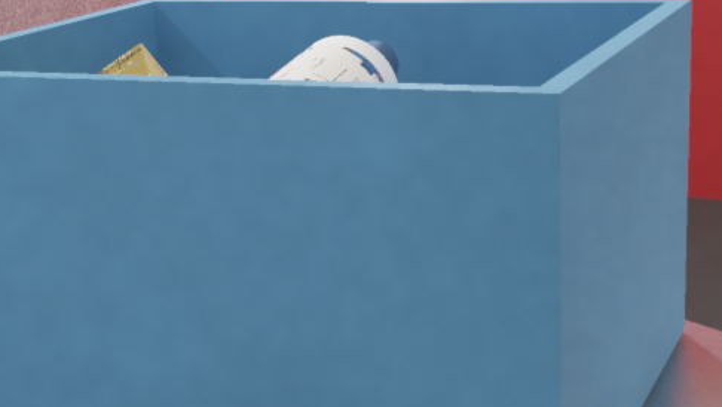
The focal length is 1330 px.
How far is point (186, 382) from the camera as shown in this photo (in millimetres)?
701

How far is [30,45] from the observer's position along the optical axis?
85.3 cm

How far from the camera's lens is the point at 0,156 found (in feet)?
2.331

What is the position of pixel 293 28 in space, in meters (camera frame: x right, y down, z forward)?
(-0.048, -0.123, 0.941)

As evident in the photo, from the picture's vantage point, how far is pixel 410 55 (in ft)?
2.989

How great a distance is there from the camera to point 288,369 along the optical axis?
2.204ft

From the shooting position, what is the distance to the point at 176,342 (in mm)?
696

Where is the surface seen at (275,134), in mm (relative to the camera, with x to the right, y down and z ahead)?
(-41, -33, 638)

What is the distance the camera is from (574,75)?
2.021 feet

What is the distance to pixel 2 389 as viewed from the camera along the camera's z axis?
75.6cm

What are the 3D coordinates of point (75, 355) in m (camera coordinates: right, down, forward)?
(-0.158, 0.084, 0.727)

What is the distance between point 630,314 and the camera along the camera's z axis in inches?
29.12
